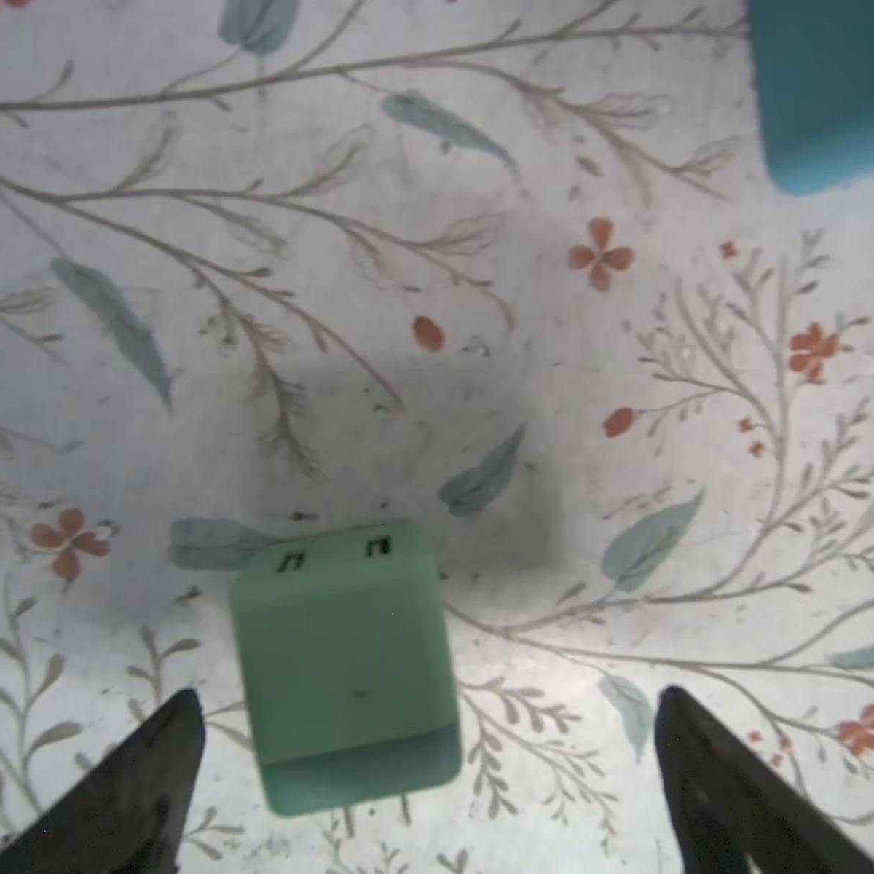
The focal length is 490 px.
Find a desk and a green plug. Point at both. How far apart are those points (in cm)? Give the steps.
Desk: at (30, 303), depth ≈ 10.1 cm
Green plug: at (344, 665), depth ≈ 9.2 cm
Difference in the image plane ≈ 9.3 cm
Depth difference = 10.1 - 9.2 = 0.9 cm
Total distance = √(difference in the image plane² + depth difference²) = √(9.3² + 0.9²) = 9.3 cm
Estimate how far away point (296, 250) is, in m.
0.104
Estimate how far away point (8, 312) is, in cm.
10.1
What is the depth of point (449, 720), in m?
0.095
